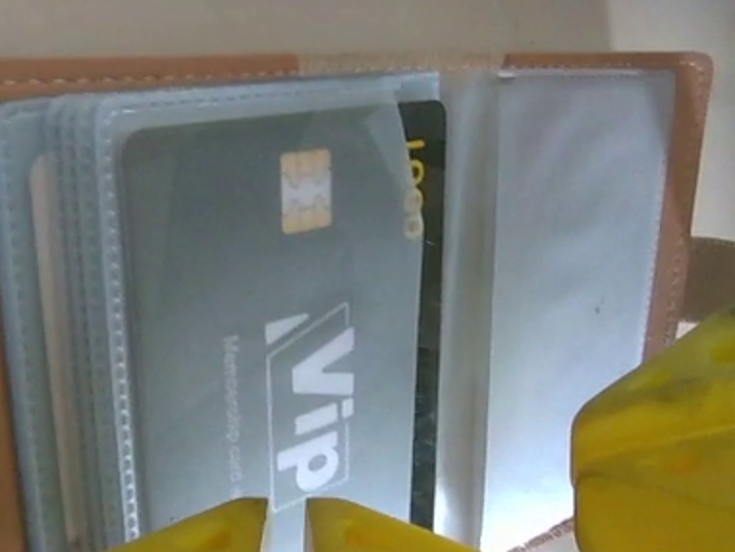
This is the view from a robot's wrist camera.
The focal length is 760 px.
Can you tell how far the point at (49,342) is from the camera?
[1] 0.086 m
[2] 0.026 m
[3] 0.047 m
1
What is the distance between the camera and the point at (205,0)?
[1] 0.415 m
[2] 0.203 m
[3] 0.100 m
3
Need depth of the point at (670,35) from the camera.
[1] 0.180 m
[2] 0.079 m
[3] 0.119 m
1
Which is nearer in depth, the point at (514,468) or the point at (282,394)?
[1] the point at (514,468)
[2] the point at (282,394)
2
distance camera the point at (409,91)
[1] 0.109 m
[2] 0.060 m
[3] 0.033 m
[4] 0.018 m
1
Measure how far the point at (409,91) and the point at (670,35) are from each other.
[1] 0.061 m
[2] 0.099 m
2
